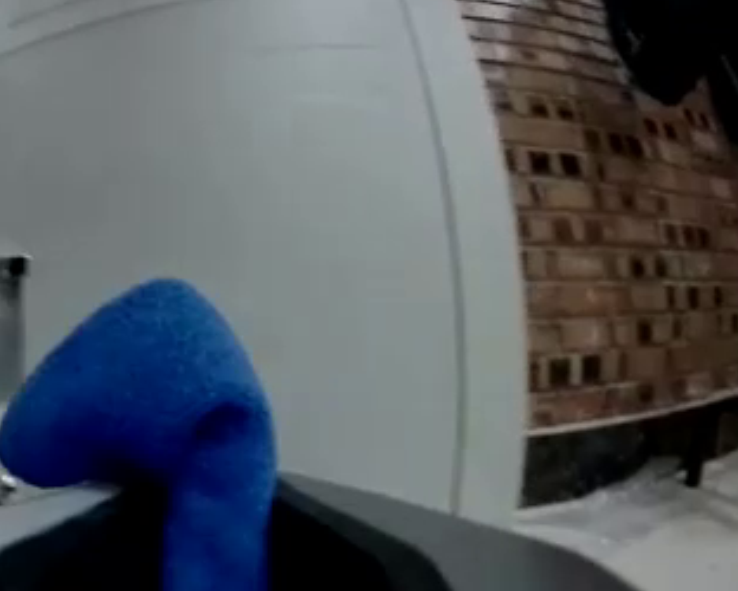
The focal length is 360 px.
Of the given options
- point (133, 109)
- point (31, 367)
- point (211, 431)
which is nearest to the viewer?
point (211, 431)

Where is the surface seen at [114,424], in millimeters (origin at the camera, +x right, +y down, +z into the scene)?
(-58, 32, 67)

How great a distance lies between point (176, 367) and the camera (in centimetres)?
7.7

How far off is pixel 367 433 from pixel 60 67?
0.260 m

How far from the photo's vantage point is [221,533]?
0.071 meters

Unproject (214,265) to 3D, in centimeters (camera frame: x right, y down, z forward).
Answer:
(-6.4, -1.3, 14.2)

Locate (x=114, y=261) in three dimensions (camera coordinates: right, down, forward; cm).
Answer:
(-11.2, -1.6, 13.3)

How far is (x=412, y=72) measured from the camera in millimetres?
170

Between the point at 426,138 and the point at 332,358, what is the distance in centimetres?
10.7

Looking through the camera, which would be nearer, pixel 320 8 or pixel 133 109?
pixel 133 109

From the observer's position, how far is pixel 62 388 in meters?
0.067

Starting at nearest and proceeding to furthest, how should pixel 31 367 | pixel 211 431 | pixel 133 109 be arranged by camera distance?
pixel 211 431 < pixel 31 367 < pixel 133 109

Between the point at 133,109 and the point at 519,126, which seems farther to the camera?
the point at 519,126

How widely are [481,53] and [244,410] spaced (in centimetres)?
85.2

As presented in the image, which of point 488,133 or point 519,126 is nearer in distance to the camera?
point 488,133

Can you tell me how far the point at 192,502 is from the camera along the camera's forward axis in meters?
0.071

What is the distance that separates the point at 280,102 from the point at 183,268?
9.1cm

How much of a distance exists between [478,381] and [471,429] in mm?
20

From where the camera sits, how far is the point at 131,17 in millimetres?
145

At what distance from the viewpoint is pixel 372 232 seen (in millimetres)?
156

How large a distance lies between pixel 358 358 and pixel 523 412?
7.8cm

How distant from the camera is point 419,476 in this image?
5.92 inches

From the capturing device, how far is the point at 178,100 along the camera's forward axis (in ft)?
0.478
